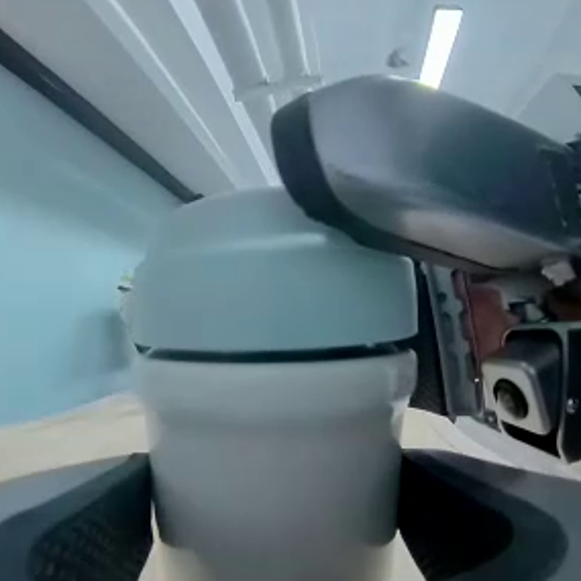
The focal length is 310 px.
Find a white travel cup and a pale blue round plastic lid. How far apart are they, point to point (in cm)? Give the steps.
White travel cup: pixel (274, 331), depth ≈ 5.6 cm
Pale blue round plastic lid: pixel (237, 272), depth ≈ 5.6 cm
Difference in the image plane ≈ 1.3 cm
Depth difference = 5.6 - 5.6 = 0.0 cm
Total distance = √(difference in the image plane² + depth difference²) = √(1.3² + 0.0²) = 1.3 cm
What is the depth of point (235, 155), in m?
1.840
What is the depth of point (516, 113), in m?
2.793
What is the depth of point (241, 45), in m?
1.016
